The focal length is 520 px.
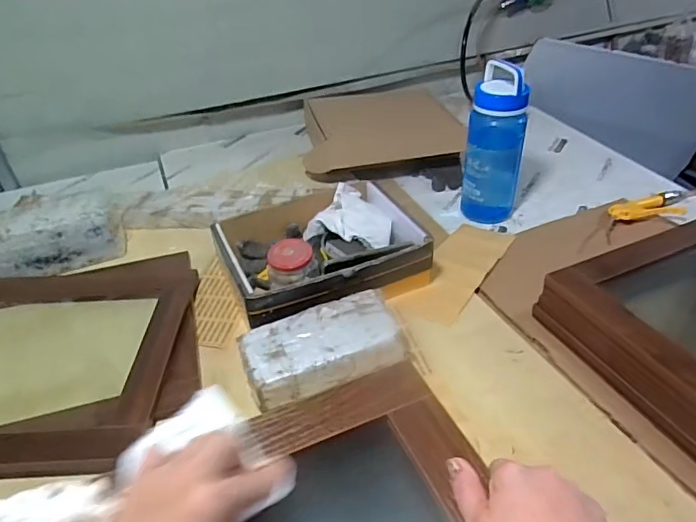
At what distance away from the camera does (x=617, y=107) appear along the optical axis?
1.652 metres

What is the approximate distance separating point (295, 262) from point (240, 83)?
32.90 inches

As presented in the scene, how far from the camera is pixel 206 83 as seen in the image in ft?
4.541

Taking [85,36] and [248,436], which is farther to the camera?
[85,36]

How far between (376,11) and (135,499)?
133.3cm

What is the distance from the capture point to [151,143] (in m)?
1.305

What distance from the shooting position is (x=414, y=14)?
1385mm

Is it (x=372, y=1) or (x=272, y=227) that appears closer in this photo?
(x=272, y=227)

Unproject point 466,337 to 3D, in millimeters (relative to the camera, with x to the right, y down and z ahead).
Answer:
(175, 114, 762)

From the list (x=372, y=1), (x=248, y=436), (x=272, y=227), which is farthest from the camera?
(x=372, y=1)

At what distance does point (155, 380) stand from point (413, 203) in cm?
62.7

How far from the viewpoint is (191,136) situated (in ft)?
4.363

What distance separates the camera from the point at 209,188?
1.123 meters

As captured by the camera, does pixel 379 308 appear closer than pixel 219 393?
No

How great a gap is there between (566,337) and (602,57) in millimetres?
1240

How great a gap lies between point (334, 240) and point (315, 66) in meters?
0.745

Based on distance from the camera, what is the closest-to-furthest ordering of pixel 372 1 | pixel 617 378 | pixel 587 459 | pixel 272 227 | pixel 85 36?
pixel 587 459, pixel 617 378, pixel 272 227, pixel 85 36, pixel 372 1

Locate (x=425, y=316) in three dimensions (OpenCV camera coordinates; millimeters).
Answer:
(121, 87, 800)

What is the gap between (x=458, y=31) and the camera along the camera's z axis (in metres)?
1.397

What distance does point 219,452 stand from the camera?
14.19 inches

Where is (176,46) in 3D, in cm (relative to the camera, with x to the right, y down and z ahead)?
(-43.4, -54.5, 131.9)

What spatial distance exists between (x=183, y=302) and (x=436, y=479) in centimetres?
55.4

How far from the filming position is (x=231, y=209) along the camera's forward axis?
3.297 ft
